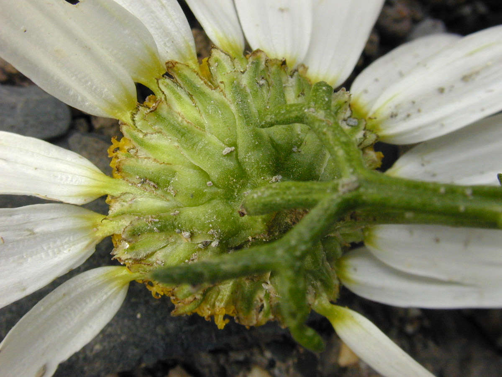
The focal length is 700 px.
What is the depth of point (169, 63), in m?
0.035
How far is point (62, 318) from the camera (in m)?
0.034
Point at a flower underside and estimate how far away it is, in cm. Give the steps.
Position in the image: (216, 178)
Edge pixels: (182, 312), (256, 51)
Span in the image = √((256 − 182)² + (312 − 51)²) = 271 px
Actual span ≈ 1.3 cm
Distance = focal length × actual span ÷ span in the image = 700 × 1.3 ÷ 271 = 3.4 cm
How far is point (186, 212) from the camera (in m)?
0.033
